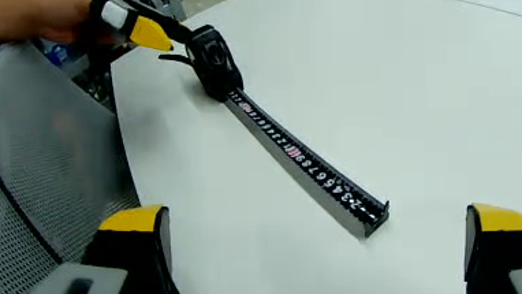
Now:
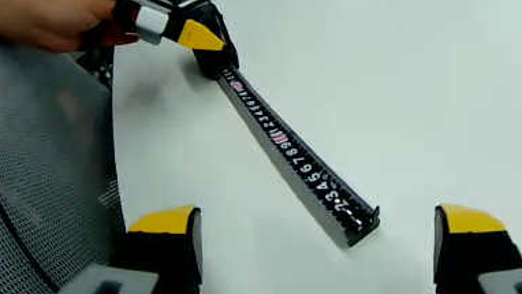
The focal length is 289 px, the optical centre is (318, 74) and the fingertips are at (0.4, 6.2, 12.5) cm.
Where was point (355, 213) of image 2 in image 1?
[368, 209]
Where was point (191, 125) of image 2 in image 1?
[202, 142]
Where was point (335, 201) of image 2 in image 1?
[350, 201]
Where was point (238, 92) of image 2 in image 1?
[247, 112]
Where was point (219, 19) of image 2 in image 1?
[223, 45]
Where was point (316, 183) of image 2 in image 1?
[332, 188]
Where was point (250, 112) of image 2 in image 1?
[263, 131]
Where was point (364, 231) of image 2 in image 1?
[377, 223]
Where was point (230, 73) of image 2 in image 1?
[236, 95]
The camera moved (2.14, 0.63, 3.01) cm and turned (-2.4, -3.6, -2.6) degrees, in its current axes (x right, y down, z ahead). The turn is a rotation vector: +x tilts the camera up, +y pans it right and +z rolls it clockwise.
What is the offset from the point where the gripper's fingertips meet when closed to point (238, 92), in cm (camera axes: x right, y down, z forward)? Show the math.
Same point in image 1: (247, 112)
Lens distortion: small
Without the rotation = (247, 112) rotated by (2.4, 3.6, 2.6) degrees = (265, 97)
Disparity in x = 265 - 238 = 27 px
Pixels from centre = 265 - 318 = -53 px
Depth = (focal length * move right - pixels from centre * move ahead) / disparity = (289 * 2.14 - (-53) * 3.01) / 27 = (618.46 - (-159.53)) / 27 = 777.99 / 27 = 28.8 cm
Right of the camera: about -8.2 cm
Down from the camera: about 1.8 cm
Offset = (right, down, depth) - fingertips = (-8.2, 1.8, 28.8) - (0.4, 6.2, 12.5) = (-8.6, -4.4, 16.3) cm
Between the fingers? no
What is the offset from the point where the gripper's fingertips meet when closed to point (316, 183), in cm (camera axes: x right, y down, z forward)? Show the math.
Same point in image 1: (332, 188)
Lens distortion: small
Without the rotation = (332, 188) rotated by (2.4, 3.6, 2.6) degrees = (345, 176)
Disparity in x = 345 - 316 = 29 px
Pixels from centre = 345 - 318 = 27 px
Depth = (focal length * move right - pixels from centre * move ahead) / disparity = (289 * 2.14 - 27 * 3.01) / 29 = (618.46 - 81.27) / 29 = 537.19 / 29 = 18.5 cm
Right of the camera: about -0.2 cm
Down from the camera: about 7.4 cm
Offset = (right, down, depth) - fingertips = (-0.2, 7.4, 18.5) - (0.4, 6.2, 12.5) = (-0.6, 1.2, 6.0) cm
Between the fingers? no
